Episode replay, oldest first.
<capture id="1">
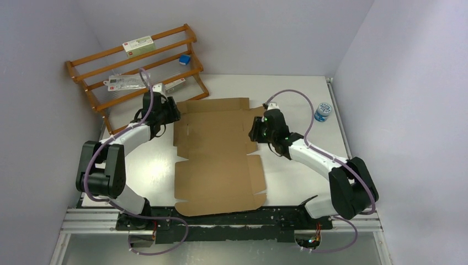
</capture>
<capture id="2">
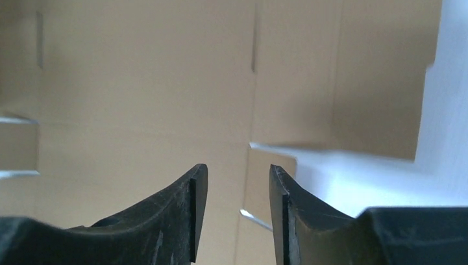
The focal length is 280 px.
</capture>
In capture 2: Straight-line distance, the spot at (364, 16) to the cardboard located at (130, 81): 21.4 centimetres.
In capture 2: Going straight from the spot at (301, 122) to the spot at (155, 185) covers 14.8 centimetres.
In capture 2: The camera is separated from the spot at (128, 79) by 28.0 centimetres.
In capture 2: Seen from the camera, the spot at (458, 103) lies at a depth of 18.2 centimetres.
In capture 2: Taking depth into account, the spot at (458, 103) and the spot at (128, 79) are 27.5 centimetres apart.
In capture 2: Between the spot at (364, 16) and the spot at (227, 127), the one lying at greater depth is the spot at (227, 127).
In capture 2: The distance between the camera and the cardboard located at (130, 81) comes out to 27.9 centimetres.
